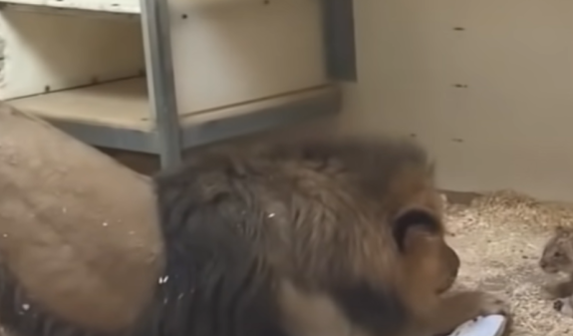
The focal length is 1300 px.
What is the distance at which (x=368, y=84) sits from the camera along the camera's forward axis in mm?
3530

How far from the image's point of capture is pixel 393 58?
136 inches

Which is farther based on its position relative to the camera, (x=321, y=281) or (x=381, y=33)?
(x=381, y=33)

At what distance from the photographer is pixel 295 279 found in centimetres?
213

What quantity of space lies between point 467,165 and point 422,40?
35 centimetres

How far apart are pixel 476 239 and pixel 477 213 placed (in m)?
0.21

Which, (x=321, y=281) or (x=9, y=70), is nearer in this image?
(x=321, y=281)

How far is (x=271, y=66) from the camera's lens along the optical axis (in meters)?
3.32

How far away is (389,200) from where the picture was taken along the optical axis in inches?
87.7

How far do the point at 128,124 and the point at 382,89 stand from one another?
0.79 metres

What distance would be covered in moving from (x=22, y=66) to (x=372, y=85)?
3.09 feet

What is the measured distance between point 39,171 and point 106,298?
9.3 inches

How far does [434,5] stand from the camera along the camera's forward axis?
335 centimetres

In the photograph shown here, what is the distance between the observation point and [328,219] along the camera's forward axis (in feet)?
7.11

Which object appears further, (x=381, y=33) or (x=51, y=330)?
(x=381, y=33)

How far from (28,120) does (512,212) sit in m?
1.39

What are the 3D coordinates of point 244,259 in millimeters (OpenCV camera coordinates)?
(-69, 151, 2140)

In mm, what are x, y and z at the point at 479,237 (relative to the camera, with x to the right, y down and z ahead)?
(446, 161, 2996)

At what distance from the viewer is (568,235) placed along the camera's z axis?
8.33ft

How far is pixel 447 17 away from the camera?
334 centimetres

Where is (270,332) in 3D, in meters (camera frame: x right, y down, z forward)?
(-0.03, 0.27, 2.13)
